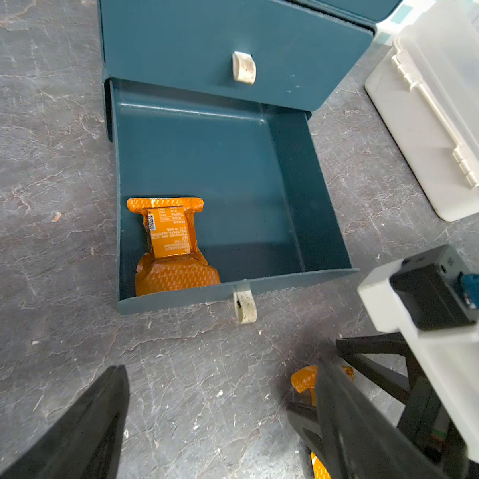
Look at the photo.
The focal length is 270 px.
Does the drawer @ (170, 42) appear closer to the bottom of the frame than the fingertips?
no
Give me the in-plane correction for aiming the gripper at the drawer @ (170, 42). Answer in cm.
left by 3.0 / up by 11.3
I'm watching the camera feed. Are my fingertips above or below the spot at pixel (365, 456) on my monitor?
above
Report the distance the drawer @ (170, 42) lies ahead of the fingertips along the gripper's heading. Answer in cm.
14.3
